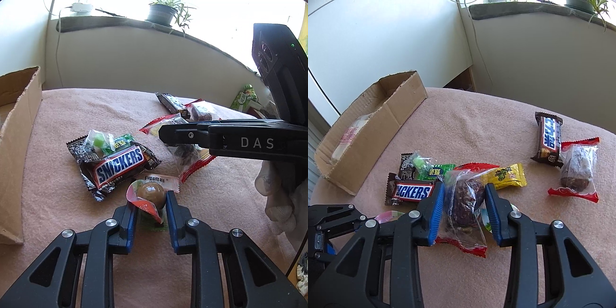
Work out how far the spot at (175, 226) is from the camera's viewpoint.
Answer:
The spot at (175, 226) sits about 77mm away.
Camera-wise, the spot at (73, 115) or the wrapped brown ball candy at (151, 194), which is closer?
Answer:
It's the wrapped brown ball candy at (151, 194).
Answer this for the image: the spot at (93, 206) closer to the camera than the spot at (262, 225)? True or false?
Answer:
True
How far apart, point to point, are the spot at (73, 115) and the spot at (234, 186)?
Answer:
About 251mm apart.
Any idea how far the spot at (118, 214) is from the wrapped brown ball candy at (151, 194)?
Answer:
31mm or so.
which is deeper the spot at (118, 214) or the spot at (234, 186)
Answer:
The farther one is the spot at (234, 186).
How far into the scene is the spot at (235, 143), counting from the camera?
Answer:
73mm from the camera.
